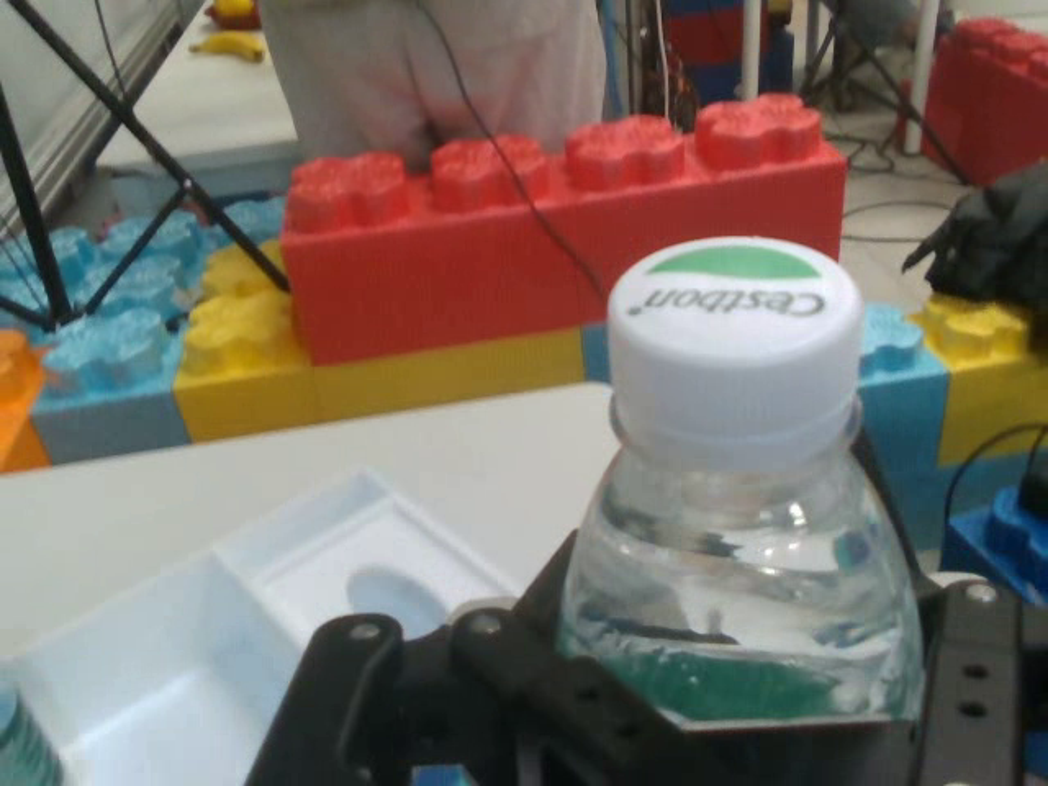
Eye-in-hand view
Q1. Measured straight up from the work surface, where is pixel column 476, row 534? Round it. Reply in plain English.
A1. Its height is 0 in.

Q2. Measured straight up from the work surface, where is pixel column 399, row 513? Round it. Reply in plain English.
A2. It's 3 in up.

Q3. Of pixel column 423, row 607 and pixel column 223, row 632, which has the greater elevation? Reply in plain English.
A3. Pixel column 423, row 607 is higher.

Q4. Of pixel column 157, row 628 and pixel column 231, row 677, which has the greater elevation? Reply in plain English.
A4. Pixel column 157, row 628 is higher.

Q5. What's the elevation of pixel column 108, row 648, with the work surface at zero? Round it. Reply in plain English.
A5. Its height is 2 in.

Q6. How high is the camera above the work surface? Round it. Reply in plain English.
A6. It's 18 in up.

